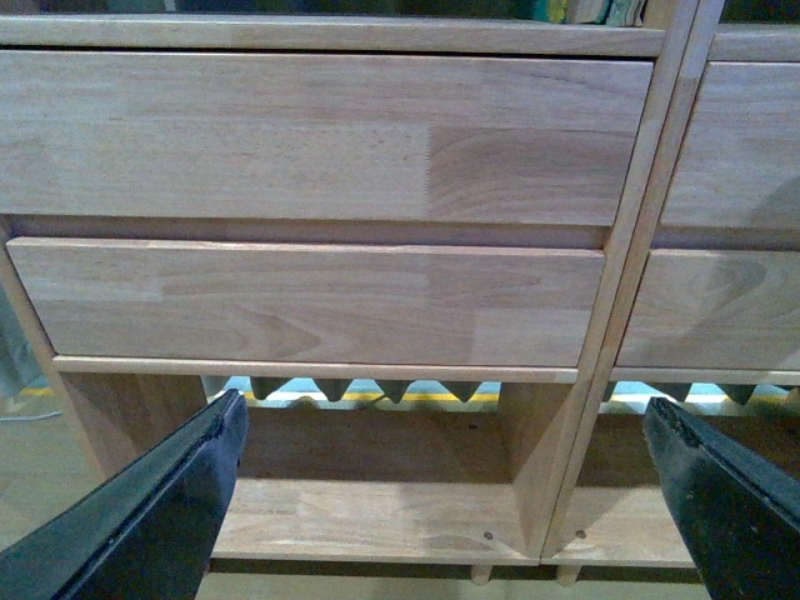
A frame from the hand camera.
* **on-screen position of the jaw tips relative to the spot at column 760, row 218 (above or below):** Below.
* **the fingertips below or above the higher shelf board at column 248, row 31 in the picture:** Below.
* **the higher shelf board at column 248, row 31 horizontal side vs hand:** Left.
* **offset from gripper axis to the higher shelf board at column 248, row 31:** 0.117 m to the left; 0.063 m up.
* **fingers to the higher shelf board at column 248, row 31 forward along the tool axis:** 0.327 m.
